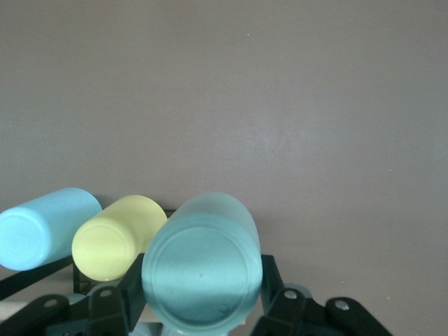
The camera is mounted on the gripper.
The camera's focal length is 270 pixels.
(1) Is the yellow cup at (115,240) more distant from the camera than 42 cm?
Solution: No
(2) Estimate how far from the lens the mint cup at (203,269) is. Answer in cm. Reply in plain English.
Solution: It's about 13 cm away.
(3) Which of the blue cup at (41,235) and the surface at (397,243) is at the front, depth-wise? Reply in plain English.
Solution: I'd say the blue cup at (41,235).
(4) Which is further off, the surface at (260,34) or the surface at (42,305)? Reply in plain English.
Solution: The surface at (260,34) lies farther out.
